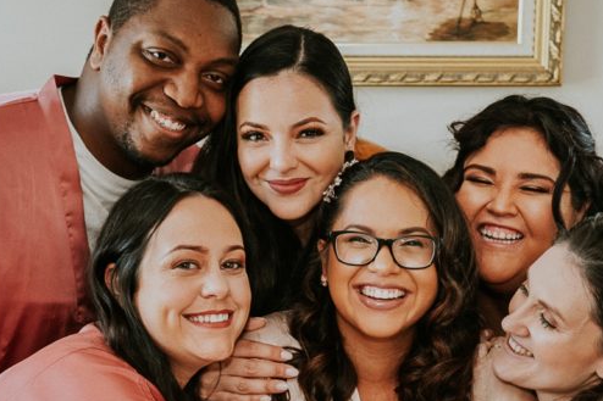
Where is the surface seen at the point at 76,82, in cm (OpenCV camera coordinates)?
(-48, -25, 229)

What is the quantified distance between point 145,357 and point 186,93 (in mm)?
536

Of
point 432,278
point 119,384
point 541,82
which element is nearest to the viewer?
point 119,384

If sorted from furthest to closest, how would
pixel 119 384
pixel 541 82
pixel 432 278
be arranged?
pixel 541 82 > pixel 432 278 > pixel 119 384

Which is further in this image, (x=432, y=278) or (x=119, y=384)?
(x=432, y=278)

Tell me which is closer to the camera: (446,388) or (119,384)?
(119,384)

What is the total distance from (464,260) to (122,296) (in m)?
0.69

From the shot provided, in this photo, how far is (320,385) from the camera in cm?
210

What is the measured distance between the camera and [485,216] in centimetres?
233

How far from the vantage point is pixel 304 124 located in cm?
219

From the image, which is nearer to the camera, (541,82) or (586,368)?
(586,368)

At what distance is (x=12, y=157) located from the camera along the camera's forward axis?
2.10 m

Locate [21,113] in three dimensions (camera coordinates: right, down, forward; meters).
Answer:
(-0.57, -0.18, 2.16)

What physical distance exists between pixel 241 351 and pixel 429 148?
48.8 inches

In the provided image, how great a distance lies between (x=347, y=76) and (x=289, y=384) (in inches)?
27.0

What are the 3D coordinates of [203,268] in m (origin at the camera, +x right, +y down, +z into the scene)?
(-0.18, 0.12, 1.91)

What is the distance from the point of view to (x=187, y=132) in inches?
84.3

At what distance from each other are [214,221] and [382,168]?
1.27 feet

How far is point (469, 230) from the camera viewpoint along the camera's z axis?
7.06 feet

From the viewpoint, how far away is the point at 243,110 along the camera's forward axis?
7.28ft

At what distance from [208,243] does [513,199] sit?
0.76 m

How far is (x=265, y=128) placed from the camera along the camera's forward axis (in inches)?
85.9

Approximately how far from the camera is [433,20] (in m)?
3.06
